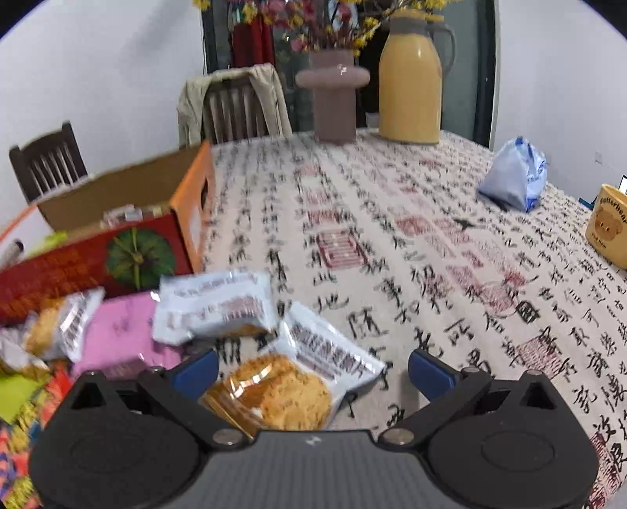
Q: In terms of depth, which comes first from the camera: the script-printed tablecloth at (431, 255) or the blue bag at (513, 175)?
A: script-printed tablecloth
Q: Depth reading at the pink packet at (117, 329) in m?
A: 0.160
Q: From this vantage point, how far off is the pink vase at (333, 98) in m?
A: 0.494
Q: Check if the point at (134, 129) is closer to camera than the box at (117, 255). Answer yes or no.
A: No.
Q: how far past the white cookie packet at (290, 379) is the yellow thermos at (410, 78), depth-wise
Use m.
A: 0.321
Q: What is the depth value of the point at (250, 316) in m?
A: 0.174
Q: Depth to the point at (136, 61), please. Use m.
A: 1.163
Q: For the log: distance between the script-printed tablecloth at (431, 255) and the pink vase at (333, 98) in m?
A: 0.431
